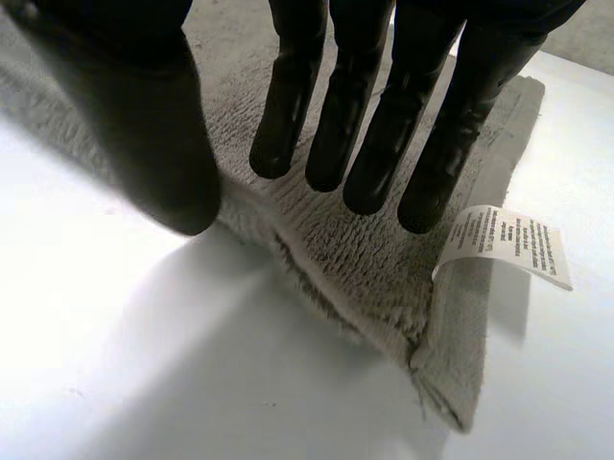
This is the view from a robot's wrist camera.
**Question:** How long would a straight line from the spot at x=563, y=49 to the spot at x=578, y=60 be?
A) 3 cm B) 1 cm
**Answer:** A

**Question:** Is the spot at x=539, y=58 more distant from the camera than 32 cm?
A) Yes B) No
**Answer:** A

**Question:** Compute the depth of the spot at x=563, y=49 in camera coordinates.
A) 56 cm B) 119 cm
**Answer:** A

**Question:** How far back from the lens is the spot at x=578, y=60?
A) 56 cm B) 25 cm C) 37 cm D) 17 cm
**Answer:** A

